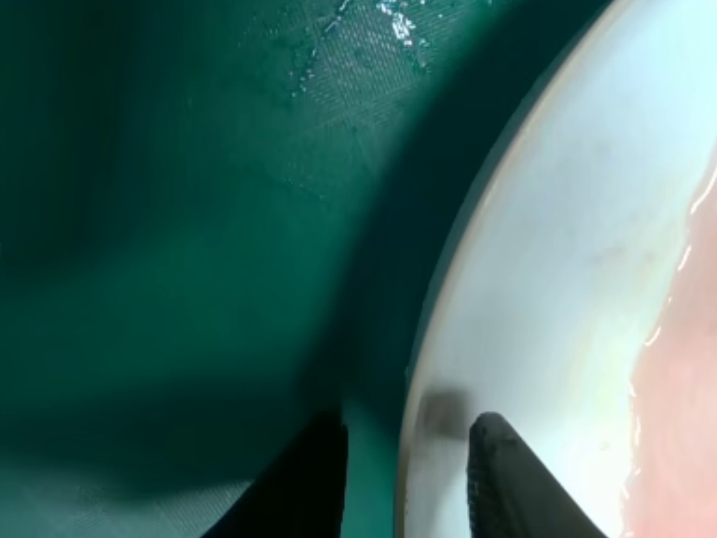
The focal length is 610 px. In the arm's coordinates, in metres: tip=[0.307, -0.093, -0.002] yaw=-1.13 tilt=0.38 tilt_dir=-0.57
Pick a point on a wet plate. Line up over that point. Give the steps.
Wet plate: at (716, 306)
Going straight down, the gripper lands at: (401, 441)
Offset right in the image: about 0.059 m
Offset up in the image: about 0.017 m
Image right, in the arm's axes = (cos(yaw), sin(yaw)) = (cos(-1.13), sin(-1.13)) = (0.427, -0.904)
Image up, in the arm's axes = (-sin(yaw), cos(yaw)) = (0.904, 0.427)
Move = offset right * image right + offset up * image up = 0.059 * (0.427, -0.904) + 0.017 * (0.904, 0.427) = (0.041, -0.046) m
Target = tip + move = (0.307, -0.093) + (0.041, -0.046) = (0.348, -0.139) m
Length of the move = sqrt(0.041^2 + (-0.046)^2) = 0.062 m
Lined up already (within 0.02 m)? 0.062 >= 0.02, so no
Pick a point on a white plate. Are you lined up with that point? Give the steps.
White plate: at (572, 246)
Going straight down, the gripper lands at: (401, 441)
Offset right in the image: about 0.027 m
Offset up in the image: about 0.030 m
Image right, in the arm's axes = (cos(yaw), sin(yaw)) = (cos(-1.13), sin(-1.13)) = (0.427, -0.904)
Image up, in the arm's axes = (-sin(yaw), cos(yaw)) = (0.904, 0.427)
Move = offset right * image right + offset up * image up = 0.027 * (0.427, -0.904) + 0.030 * (0.904, 0.427) = (0.039, -0.012) m
Target = tip + move = (0.307, -0.093) + (0.039, -0.012) = (0.346, -0.105) m
Length of the move = sqrt(0.039^2 + (-0.012)^2) = 0.041 m
Lined up (within 0.02 m)? 0.041 >= 0.02, so no
